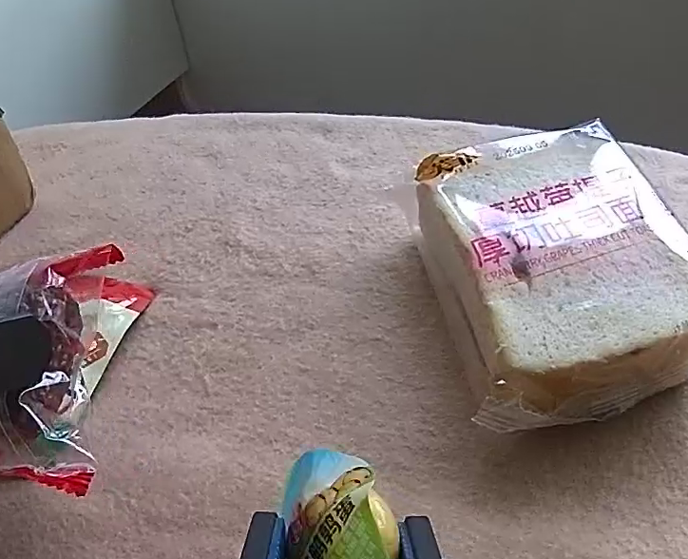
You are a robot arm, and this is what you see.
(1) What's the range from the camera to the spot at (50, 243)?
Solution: Looks like 29.0 centimetres.
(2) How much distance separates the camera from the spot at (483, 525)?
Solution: Estimated at 15.0 centimetres.
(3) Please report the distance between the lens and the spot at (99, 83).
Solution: Estimated at 68.5 centimetres.
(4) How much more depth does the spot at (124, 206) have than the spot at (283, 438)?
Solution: By about 12.3 centimetres.
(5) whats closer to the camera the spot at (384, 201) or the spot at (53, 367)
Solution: The spot at (53, 367), it seems.
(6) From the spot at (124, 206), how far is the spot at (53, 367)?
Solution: approx 17.6 centimetres
